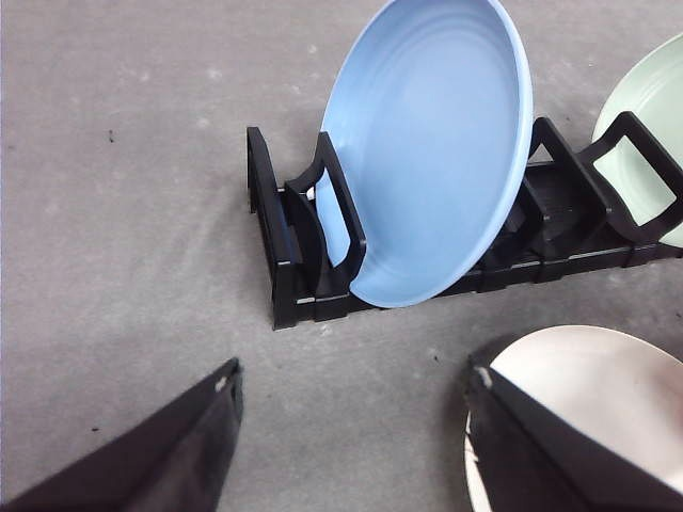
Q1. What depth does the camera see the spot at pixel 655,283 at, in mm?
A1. I'd say 419 mm.

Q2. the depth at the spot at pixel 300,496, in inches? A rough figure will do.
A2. Close to 11 in.

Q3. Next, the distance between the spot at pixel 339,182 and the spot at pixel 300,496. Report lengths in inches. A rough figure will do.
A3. I'd say 8 in.

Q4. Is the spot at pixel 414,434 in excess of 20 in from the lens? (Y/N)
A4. N

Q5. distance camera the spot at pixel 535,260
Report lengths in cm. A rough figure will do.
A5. Somewhere near 38 cm.

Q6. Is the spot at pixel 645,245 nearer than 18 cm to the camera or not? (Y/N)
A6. N

